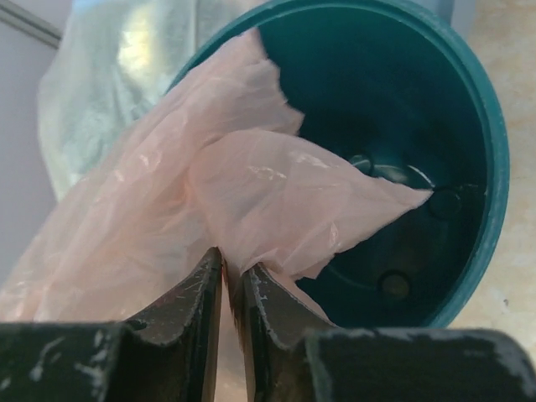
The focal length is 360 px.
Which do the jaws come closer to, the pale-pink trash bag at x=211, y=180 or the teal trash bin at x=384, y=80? The pale-pink trash bag.
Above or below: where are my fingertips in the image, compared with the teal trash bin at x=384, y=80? Below.
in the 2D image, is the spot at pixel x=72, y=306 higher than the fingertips No.
